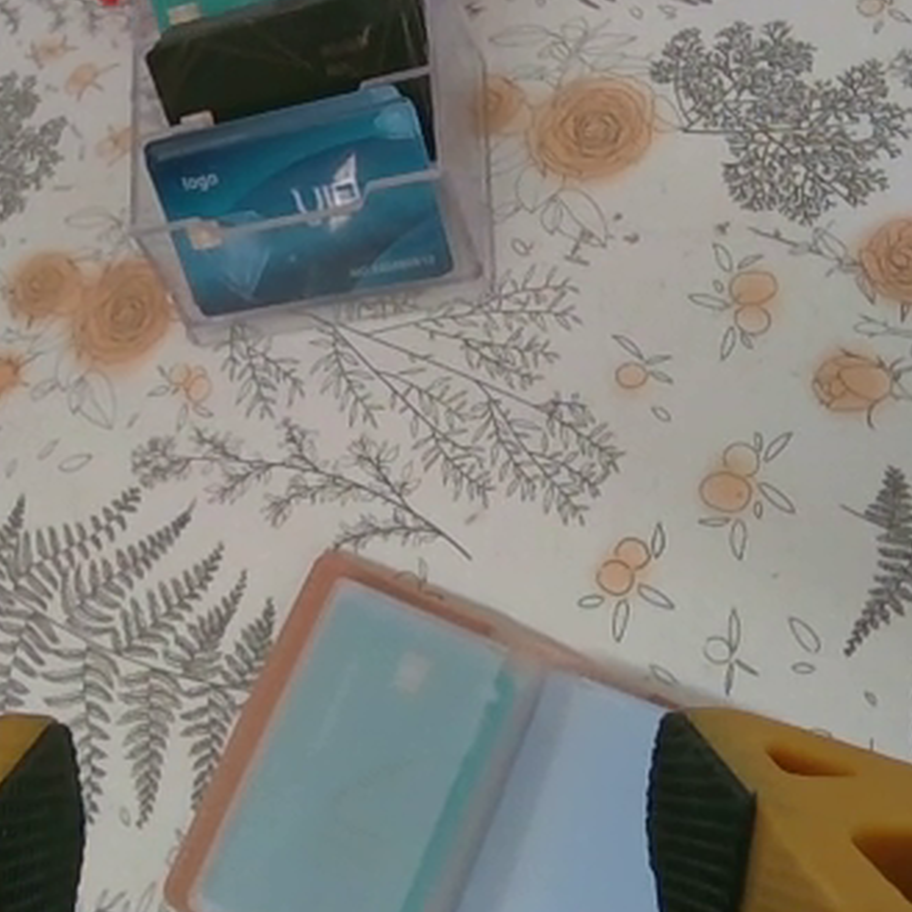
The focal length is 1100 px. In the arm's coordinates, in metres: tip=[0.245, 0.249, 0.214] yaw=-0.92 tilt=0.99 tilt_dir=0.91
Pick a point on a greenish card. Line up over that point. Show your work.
Greenish card: pixel (334, 788)
Spot straight below the gripper: (670, 870)
Offset right in the picture ≈ -0.081 m
Offset up in the picture ≈ 0.020 m
Picture right, in the arm's axes = (cos(yaw), sin(yaw)) = (cos(-0.92), sin(-0.92)) = (0.606, -0.796)
Picture up, in the arm's axes = (-sin(yaw), cos(yaw)) = (0.796, 0.606)
Move = offset right × picture right + offset up × picture up = -0.081 × (0.606, -0.796) + 0.020 × (0.796, 0.606) = (-0.033, 0.077) m
Target = tip + move = (0.245, 0.249) + (-0.033, 0.077) = (0.212, 0.326) m
Distance to move = √((-0.033)² + 0.077²) = 0.084 m
Lined up before the move (within 0.02 m)? 0.084 ≥ 0.02, so no
